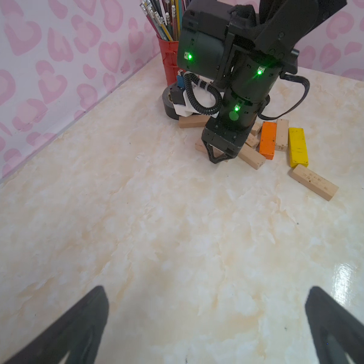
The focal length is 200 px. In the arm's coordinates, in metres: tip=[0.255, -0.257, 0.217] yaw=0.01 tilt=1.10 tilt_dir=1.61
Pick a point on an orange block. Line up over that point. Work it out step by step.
Orange block: at (267, 140)
Spot straight below the gripper: (215, 323)
Error right in the picture: about 0.113 m
Error up in the picture: about 0.290 m
Picture right, in the arm's axes = (cos(yaw), sin(yaw)) = (cos(0.01), sin(0.01)) = (1.000, 0.010)
Picture up, in the arm's axes = (-sin(yaw), cos(yaw)) = (-0.010, 1.000)
Move = error right * picture right + error up * picture up = 0.113 * (1.000, 0.010) + 0.290 * (-0.010, 1.000) = (0.110, 0.291) m
Target = tip + move = (0.255, -0.257) + (0.110, 0.291) = (0.365, 0.034) m
Distance to move = sqrt(0.110^2 + 0.291^2) = 0.311 m
Lined up already (within 0.02 m)? 0.311 >= 0.02, so no
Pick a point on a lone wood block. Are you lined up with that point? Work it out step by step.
Lone wood block: at (314, 183)
Spot straight below the gripper: (215, 323)
Error right in the picture: about 0.178 m
Error up in the picture: about 0.190 m
Picture right, in the arm's axes = (cos(yaw), sin(yaw)) = (cos(0.01), sin(0.01)) = (1.000, 0.010)
Picture up, in the arm's axes = (-sin(yaw), cos(yaw)) = (-0.010, 1.000)
Move = error right * picture right + error up * picture up = 0.178 * (1.000, 0.010) + 0.190 * (-0.010, 1.000) = (0.176, 0.192) m
Target = tip + move = (0.255, -0.257) + (0.176, 0.192) = (0.431, -0.065) m
Distance to move = sqrt(0.176^2 + 0.192^2) = 0.260 m
Lined up (within 0.02 m)? 0.260 >= 0.02, so no
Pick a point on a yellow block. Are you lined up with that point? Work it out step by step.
Yellow block: at (298, 151)
Spot straight below the gripper: (215, 323)
Error right in the picture: about 0.167 m
Error up in the picture: about 0.259 m
Picture right, in the arm's axes = (cos(yaw), sin(yaw)) = (cos(0.01), sin(0.01)) = (1.000, 0.010)
Picture up, in the arm's axes = (-sin(yaw), cos(yaw)) = (-0.010, 1.000)
Move = error right * picture right + error up * picture up = 0.167 * (1.000, 0.010) + 0.259 * (-0.010, 1.000) = (0.164, 0.261) m
Target = tip + move = (0.255, -0.257) + (0.164, 0.261) = (0.419, 0.004) m
Distance to move = sqrt(0.164^2 + 0.261^2) = 0.308 m
Lined up (within 0.02 m)? 0.308 >= 0.02, so no
